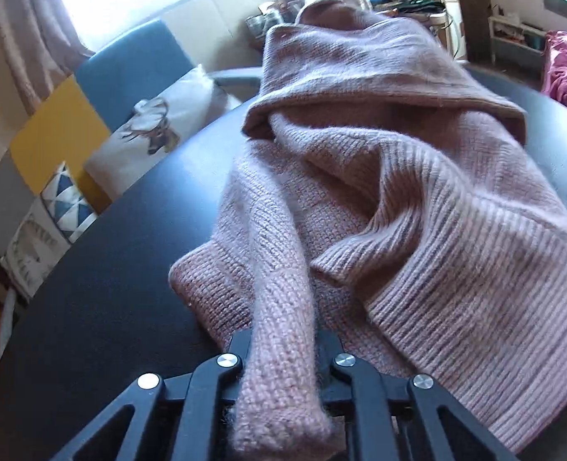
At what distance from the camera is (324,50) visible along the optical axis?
19.7cm

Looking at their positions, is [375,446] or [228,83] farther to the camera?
[228,83]

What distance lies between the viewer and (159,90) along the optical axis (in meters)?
0.73

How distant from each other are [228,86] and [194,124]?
16.1cm

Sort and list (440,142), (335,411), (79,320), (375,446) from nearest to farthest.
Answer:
(375,446) → (335,411) → (440,142) → (79,320)

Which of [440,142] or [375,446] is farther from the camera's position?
[440,142]

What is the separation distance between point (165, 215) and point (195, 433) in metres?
0.27

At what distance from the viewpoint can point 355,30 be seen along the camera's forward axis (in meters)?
0.21

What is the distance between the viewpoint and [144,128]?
25.28 inches

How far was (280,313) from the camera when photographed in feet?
0.29

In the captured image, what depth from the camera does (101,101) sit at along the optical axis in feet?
2.08

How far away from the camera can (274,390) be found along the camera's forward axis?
0.209 feet

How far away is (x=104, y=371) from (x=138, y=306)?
0.250ft

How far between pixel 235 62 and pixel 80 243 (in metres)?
1.10

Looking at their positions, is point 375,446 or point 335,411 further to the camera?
point 335,411

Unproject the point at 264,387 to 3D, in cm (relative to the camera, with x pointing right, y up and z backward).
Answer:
(-0.5, -4.5, -6.4)

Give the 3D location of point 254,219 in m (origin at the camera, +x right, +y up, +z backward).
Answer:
(-0.014, 0.005, -0.125)

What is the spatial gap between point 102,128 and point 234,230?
86.2 cm

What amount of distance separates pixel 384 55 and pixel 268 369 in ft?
0.75

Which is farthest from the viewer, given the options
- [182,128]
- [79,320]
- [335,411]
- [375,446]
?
[182,128]

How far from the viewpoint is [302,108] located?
0.18 m

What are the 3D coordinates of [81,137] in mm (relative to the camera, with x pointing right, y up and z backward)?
(-695, 330, -635)

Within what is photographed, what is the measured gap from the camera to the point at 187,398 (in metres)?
0.06
